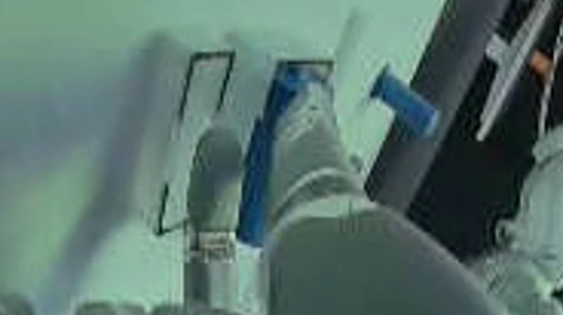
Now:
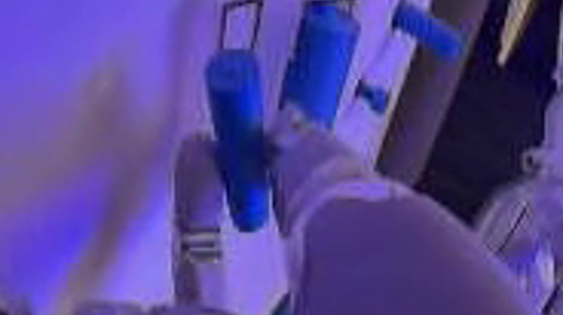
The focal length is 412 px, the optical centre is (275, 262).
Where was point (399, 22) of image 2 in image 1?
[378, 92]
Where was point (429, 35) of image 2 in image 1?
[408, 108]
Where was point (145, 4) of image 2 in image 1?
[113, 41]
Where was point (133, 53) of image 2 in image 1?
[96, 89]
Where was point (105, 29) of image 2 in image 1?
[69, 61]
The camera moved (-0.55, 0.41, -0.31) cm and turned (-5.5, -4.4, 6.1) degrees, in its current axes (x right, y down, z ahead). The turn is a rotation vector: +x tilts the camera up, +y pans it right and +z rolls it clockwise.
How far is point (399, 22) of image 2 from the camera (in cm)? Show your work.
Match in image 1: (378, 92)
Lens distortion: too large to triangulate
Estimated depth ≈ 23.2 cm
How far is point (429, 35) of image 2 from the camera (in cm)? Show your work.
Match in image 1: (408, 108)
Lens distortion: too large to triangulate
Estimated depth ≈ 22.5 cm
